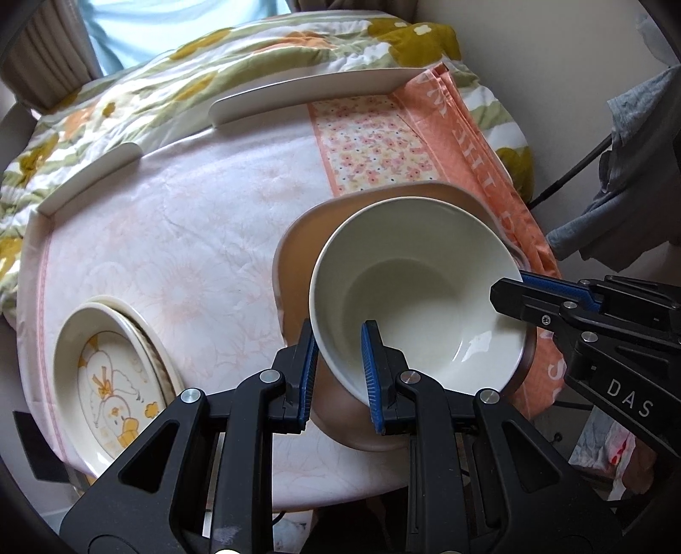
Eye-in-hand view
depth from camera for the pale floral cloth at pixel (191, 238)
In inches, please. A rough figure will do. Answer in a sentence.
The pale floral cloth at pixel (191, 238) lies at roughly 9 inches from the camera.
The cream bowl at pixel (425, 290) — depth? In inches, please. A rough figure will do. Answer in a sentence.
The cream bowl at pixel (425, 290) is at a depth of 6 inches.
I'd like to know which is nearer the camera: the orange cloth at pixel (476, 162) or the pink-beige tray-shaped plate at pixel (297, 255). Answer in a sentence.
Of the orange cloth at pixel (476, 162) and the pink-beige tray-shaped plate at pixel (297, 255), the lower depth value goes to the pink-beige tray-shaped plate.
Not the pixel distance, the real one: how far is the pink-beige tray-shaped plate at pixel (297, 255) from the pale floral cloth at pixel (191, 238)? In inches, please. A rough figure will do. Answer in a sentence.
The pink-beige tray-shaped plate at pixel (297, 255) and the pale floral cloth at pixel (191, 238) are 6 inches apart.
What depth would a depth sensor at the camera report for the surface at (545, 242)? In inches, please. A rough figure will do. Answer in a sentence.
The camera sees the surface at (545, 242) at a depth of 7 inches.
distance camera the surface at (182, 330)
In inches, please. A rough figure will do. Answer in a sentence.
The surface at (182, 330) lies at roughly 8 inches from the camera.
what depth is the surface at (485, 342) at
In inches, please. A rough figure will do. Answer in a sentence.
The distance from the camera to the surface at (485, 342) is 5 inches.
